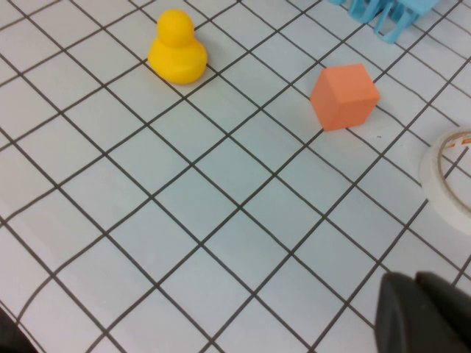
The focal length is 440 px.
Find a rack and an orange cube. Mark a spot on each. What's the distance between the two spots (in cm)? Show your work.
Rack: at (391, 15), depth ~ 45.4 cm
Orange cube: at (344, 95), depth ~ 34.7 cm
Difference in the image plane ~ 12.5 cm
Depth difference = 45.4 - 34.7 = 10.7 cm
Total distance = sqrt(difference in the image plane**2 + depth difference**2) = sqrt(12.5**2 + 10.7**2) = 16.5 cm
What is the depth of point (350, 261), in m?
0.319
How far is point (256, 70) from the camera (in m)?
0.396
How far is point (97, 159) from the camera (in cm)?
32.8
